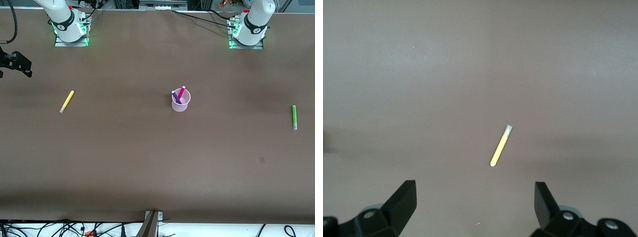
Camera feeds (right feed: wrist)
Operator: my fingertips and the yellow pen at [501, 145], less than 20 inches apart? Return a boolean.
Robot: true
